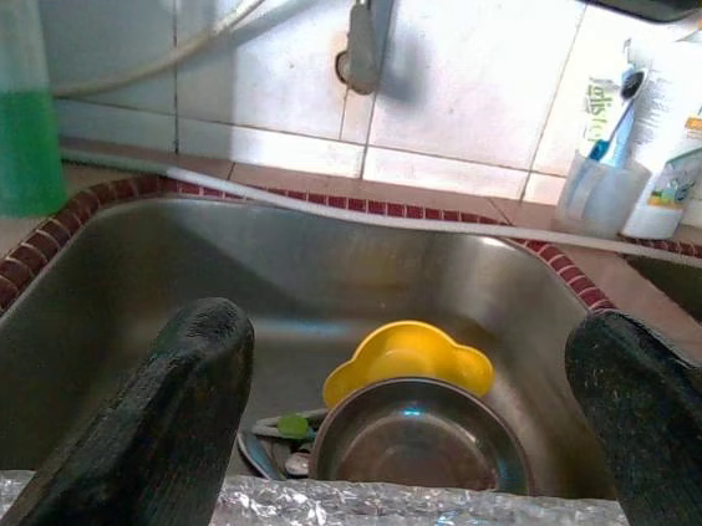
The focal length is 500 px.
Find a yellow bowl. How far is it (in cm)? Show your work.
Pixel: (407, 358)
Opposite edges: (337, 366), (485, 355)
Size in pixels = sqrt((485 - 337)^2 + (366 - 355)^2) = 148 px
Actual size: about 12.8 cm
Depth = focal length * actual size / size in pixels = 500 * 12.8 / 148 = 43.2 cm
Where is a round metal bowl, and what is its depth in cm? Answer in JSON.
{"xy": [420, 440], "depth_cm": 40.0}
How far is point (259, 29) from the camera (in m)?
0.454
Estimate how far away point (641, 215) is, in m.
0.522
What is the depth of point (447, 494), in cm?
17.9
